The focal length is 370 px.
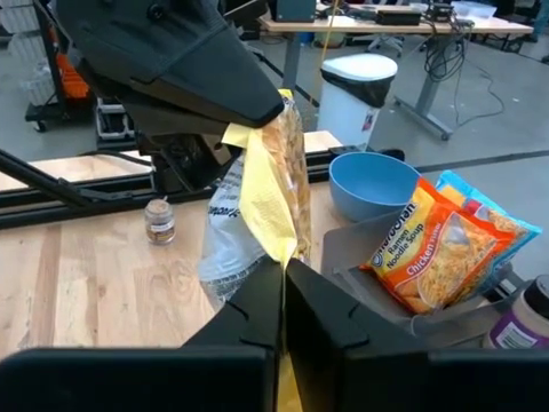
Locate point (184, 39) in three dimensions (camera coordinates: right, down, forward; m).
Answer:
(-0.032, -0.059, 0.127)

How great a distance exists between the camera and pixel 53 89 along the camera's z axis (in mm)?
2267

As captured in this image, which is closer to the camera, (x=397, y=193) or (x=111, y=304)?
(x=111, y=304)

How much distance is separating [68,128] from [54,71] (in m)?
0.368

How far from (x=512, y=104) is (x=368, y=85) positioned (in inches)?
92.32

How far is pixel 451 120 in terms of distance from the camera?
3.241m

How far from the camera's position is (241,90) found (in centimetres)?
11.9

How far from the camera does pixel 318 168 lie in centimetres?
71.3

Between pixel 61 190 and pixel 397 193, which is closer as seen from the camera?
pixel 61 190

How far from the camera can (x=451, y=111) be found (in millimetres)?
3399

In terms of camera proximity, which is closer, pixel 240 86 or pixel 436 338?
pixel 240 86

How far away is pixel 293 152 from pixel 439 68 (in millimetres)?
3065

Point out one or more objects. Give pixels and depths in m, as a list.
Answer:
- packet [259, 196]: 0.111 m

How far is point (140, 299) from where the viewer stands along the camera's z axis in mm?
445

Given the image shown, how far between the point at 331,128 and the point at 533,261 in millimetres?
1255

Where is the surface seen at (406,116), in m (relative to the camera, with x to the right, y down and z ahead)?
(1.110, -0.761, 3.232)

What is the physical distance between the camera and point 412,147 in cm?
278.3

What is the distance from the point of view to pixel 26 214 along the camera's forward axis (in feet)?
1.678
